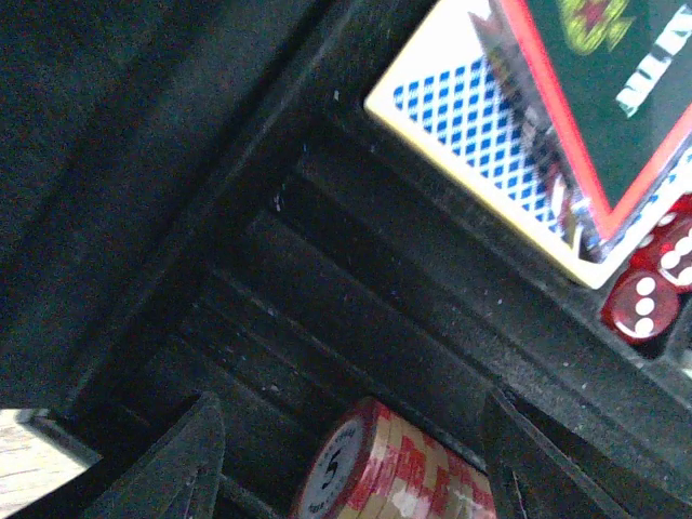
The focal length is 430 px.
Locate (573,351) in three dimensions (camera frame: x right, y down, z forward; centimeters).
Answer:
(6.0, 2.4, 11.2)

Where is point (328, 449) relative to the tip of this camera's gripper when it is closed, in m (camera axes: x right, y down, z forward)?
(-0.007, 0.015, 0.018)

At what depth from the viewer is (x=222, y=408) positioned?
0.118 meters

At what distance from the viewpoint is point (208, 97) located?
7.4 centimetres

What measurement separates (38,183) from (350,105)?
0.060 metres

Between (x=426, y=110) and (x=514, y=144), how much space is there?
0.018m

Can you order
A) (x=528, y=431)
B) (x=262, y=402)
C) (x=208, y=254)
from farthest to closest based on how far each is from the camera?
1. (x=262, y=402)
2. (x=208, y=254)
3. (x=528, y=431)

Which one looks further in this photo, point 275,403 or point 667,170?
point 275,403

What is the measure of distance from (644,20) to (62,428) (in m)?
0.143

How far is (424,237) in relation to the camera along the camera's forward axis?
11.1cm

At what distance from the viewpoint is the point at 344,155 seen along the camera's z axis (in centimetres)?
10.3

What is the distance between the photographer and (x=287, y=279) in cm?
11.2

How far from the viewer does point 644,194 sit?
8.0 centimetres

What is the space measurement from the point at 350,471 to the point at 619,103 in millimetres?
91

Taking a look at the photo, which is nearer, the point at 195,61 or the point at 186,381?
the point at 195,61

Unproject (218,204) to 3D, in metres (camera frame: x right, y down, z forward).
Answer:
(-0.026, -0.011, 0.082)

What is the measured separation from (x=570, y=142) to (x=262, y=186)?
0.064 meters

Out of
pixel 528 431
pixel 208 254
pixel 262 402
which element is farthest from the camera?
pixel 262 402

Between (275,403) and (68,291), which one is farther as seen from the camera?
(275,403)

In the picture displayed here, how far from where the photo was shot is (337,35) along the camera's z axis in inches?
2.95

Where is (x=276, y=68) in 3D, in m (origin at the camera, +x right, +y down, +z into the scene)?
(-0.014, -0.036, 0.077)

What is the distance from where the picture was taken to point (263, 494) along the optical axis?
0.111 metres

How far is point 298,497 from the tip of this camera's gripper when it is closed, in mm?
33

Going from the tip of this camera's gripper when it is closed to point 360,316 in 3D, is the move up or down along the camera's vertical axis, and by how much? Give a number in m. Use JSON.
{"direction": "up", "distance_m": 0.020}

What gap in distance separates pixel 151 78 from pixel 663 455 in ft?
0.514

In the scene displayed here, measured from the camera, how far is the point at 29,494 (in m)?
0.134

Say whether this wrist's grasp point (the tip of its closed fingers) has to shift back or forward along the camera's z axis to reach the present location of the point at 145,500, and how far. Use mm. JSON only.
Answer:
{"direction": "back", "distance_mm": 33}
